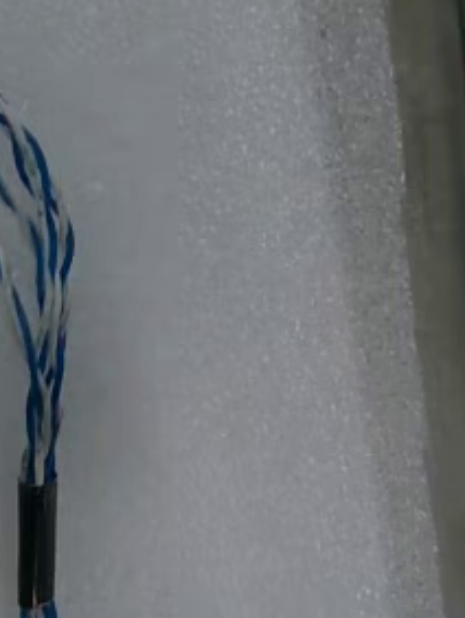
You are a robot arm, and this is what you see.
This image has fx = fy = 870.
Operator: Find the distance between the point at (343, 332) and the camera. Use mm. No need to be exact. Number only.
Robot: 137
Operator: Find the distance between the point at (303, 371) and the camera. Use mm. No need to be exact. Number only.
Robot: 137
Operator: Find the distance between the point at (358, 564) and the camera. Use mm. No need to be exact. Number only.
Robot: 147
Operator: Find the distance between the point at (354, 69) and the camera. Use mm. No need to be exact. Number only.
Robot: 128
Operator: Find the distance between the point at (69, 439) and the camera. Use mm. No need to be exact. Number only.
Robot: 131
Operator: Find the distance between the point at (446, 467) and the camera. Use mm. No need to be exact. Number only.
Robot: 138
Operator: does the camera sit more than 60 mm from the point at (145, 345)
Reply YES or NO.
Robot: YES
